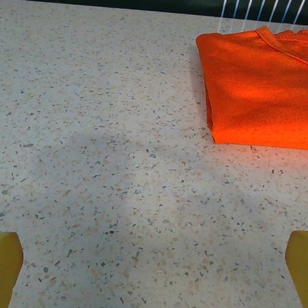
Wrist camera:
- need the TCP aimed at the t-shirt at (285, 93), camera frame up or down?
- up
- Would the hand remain short of the t-shirt at (285, 93) following a 60 mm forward move along its axis?
- yep
- Is the t-shirt at (285, 93) leftwards compared to the claw?
- nope
